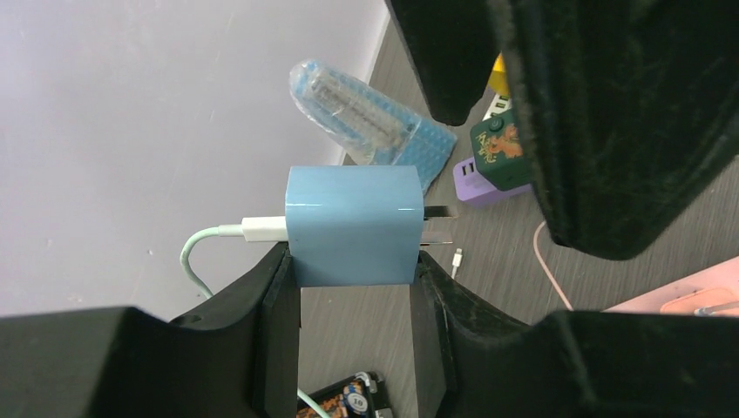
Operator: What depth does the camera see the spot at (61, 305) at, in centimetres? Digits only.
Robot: 43.0
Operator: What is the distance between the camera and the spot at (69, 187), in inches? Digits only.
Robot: 16.5
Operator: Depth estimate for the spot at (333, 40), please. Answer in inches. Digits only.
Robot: 24.5
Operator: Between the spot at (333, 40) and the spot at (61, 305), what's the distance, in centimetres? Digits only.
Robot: 52.7
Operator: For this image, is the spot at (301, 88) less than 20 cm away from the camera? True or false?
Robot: false
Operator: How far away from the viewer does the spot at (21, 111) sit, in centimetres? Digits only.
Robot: 38.6
